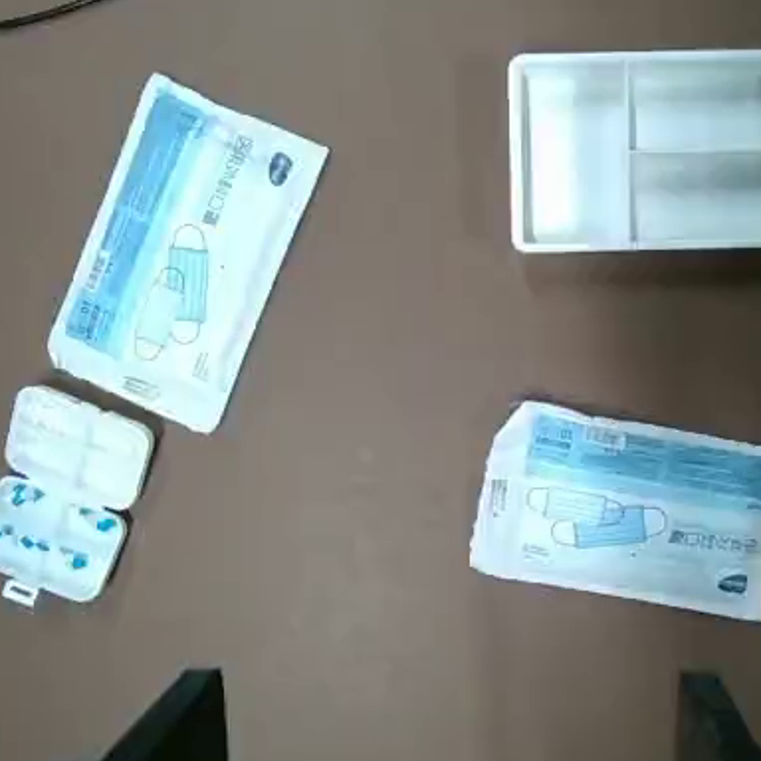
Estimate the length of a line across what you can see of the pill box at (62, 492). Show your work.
Actual span ~ 17.7 cm
Edges: (25, 605), (92, 404)
Apparent span = sqrt((92 - 25)**2 + (605 - 404)**2) = 212 px
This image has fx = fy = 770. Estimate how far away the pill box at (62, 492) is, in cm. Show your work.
Distance from the camera = focal length * actual span / apparent span = 770 * 17.7 / 212 = 64.3 cm
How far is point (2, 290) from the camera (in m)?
0.614
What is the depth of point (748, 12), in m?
0.591
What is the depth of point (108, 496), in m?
0.618
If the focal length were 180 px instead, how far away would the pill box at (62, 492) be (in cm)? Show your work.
Distance from the camera = focal length * actual span / apparent span = 180 * 17.7 / 212 = 15.0 cm
